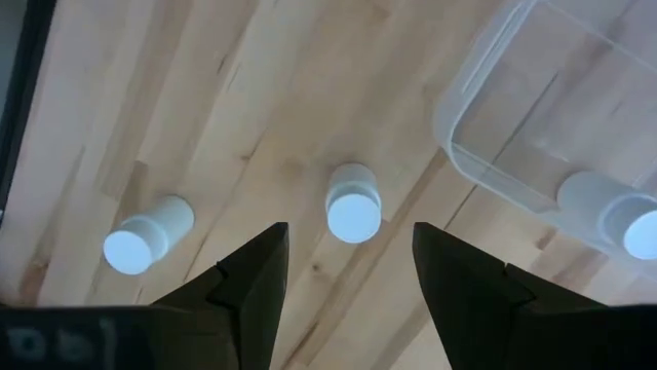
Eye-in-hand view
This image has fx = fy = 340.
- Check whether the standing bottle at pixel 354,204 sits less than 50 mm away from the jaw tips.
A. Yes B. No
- B
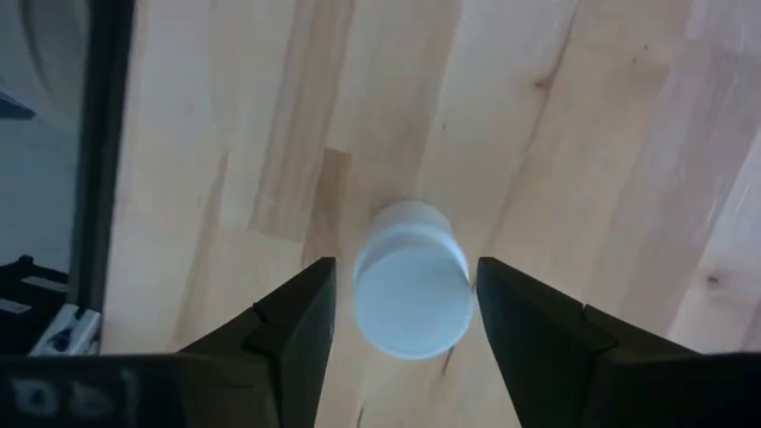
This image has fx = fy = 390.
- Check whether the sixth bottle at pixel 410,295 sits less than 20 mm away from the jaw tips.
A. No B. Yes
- B
